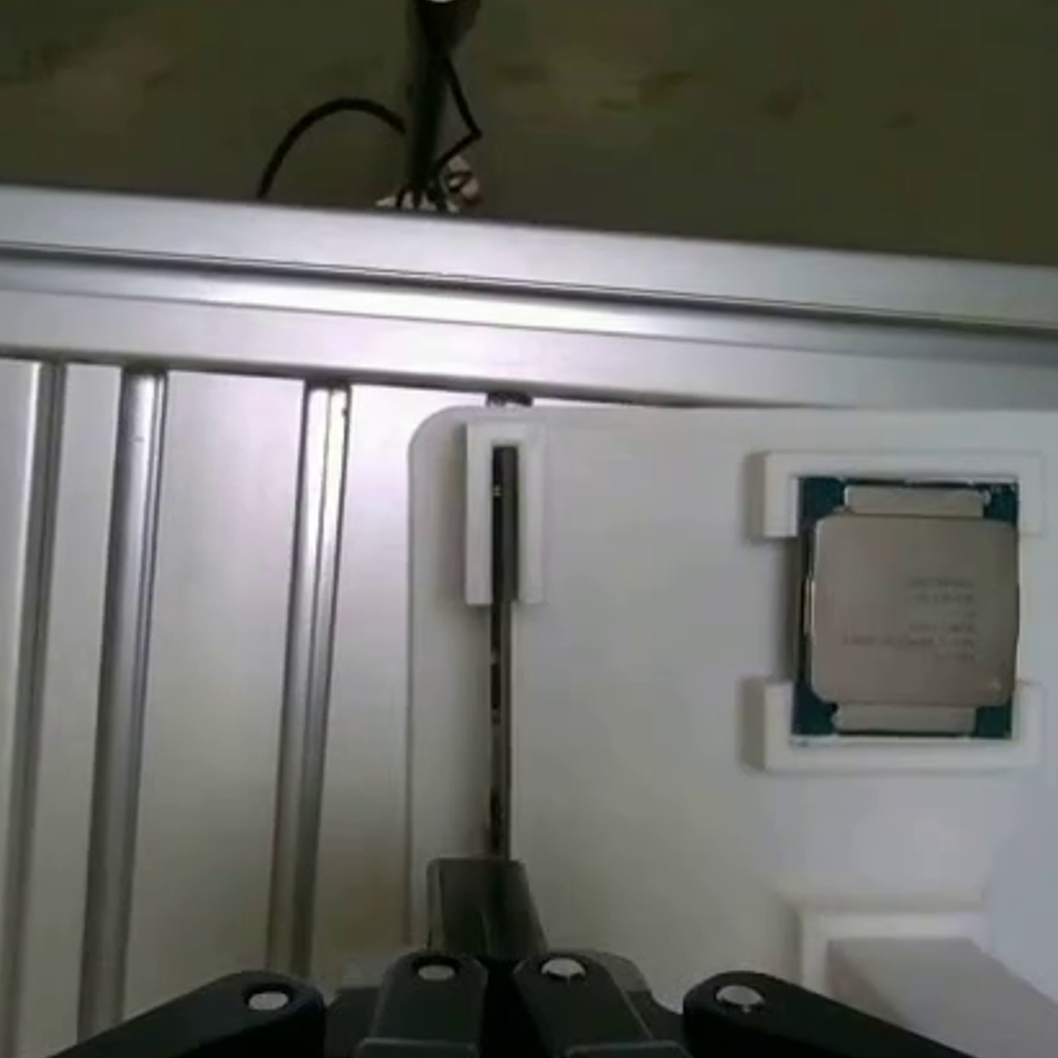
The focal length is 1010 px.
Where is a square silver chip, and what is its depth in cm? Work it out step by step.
Location: (910, 597)
Edges: (806, 607), (1017, 614)
Span in the image = sqrt((1017 - 806)^2 + (614 - 607)^2) = 211 px
Real span ≈ 4.2 cm
Distance = focal length * real span / span in the image = 1010 * 4.2 / 211 = 20.1 cm
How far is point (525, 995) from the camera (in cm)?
10.5
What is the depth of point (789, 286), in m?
0.22
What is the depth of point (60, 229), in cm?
21.8
